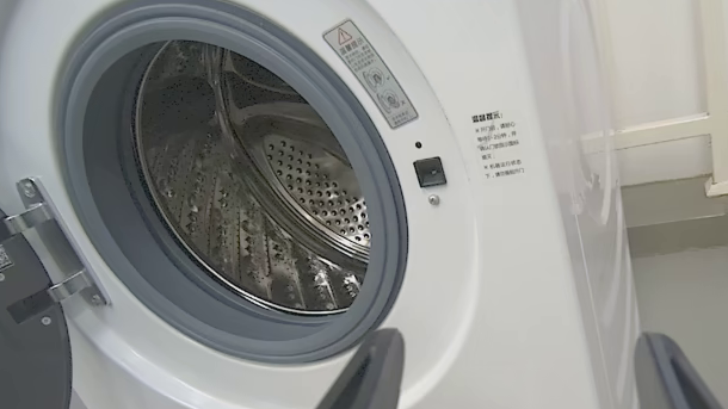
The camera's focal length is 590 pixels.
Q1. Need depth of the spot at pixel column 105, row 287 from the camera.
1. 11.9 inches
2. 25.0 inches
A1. 2. 25.0 inches

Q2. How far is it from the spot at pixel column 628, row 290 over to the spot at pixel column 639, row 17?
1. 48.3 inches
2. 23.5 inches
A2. 2. 23.5 inches

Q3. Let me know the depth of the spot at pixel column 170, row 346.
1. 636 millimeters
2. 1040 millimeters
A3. 1. 636 millimeters

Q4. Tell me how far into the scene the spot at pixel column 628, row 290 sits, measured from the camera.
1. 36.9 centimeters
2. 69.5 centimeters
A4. 2. 69.5 centimeters

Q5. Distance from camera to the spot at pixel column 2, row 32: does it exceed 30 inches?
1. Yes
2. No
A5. 2. No

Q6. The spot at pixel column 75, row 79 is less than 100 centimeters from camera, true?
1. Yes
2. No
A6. 1. Yes

